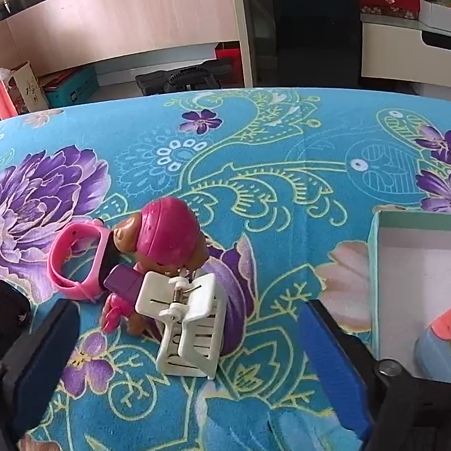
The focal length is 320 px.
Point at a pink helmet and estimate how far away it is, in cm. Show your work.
Pixel: (168, 232)
Edge pixels: (164, 264), (174, 197)
Span in pixels = √((174 - 164)² + (264 - 197)²) = 68 px
Physical span ≈ 3.3 cm
Depth = focal length × physical span / span in pixels = 320 × 3.3 / 68 = 15.5 cm
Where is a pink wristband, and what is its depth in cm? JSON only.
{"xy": [90, 288], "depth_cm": 18.4}
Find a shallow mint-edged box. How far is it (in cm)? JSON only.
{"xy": [388, 218], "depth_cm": 15.9}
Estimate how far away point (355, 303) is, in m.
0.156
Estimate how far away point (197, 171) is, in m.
0.257
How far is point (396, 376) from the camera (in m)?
0.061
